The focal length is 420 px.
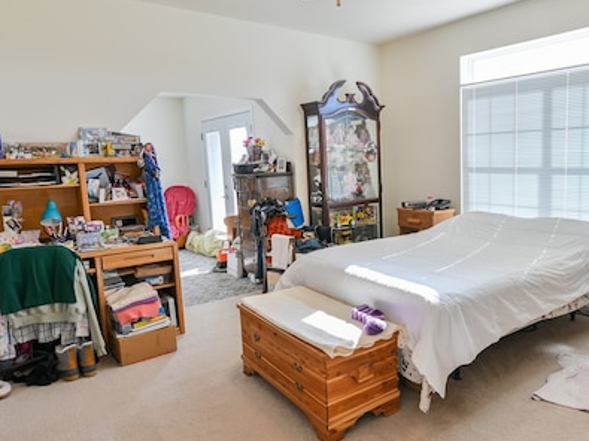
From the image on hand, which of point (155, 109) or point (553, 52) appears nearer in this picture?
point (553, 52)

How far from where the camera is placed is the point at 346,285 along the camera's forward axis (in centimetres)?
267

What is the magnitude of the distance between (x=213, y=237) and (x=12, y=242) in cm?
337

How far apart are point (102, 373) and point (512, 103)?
4.13 m

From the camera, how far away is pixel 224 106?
6.37 metres

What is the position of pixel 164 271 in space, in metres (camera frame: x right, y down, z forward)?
(-1.04, 0.42, 3.71)

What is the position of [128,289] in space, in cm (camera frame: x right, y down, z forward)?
(-123, 52, 347)

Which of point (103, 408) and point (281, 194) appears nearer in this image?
point (103, 408)

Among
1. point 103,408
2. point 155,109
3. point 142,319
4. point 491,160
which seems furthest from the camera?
point 155,109

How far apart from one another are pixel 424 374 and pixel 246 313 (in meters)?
1.20

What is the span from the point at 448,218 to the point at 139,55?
3316 millimetres

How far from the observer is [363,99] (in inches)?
183

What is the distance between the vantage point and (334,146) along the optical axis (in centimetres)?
461

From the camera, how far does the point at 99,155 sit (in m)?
3.69

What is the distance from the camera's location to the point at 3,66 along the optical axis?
3416 millimetres

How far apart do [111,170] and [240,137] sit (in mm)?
2583

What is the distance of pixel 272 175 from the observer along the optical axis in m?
4.69

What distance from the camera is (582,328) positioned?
310 cm

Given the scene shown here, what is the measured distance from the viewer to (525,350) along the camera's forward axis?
2834 mm

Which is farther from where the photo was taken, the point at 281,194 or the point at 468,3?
the point at 281,194

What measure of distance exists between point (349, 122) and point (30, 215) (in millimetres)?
3045

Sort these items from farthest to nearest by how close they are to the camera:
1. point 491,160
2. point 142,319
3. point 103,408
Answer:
point 491,160, point 142,319, point 103,408

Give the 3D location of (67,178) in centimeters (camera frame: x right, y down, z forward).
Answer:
(-171, -34, 355)
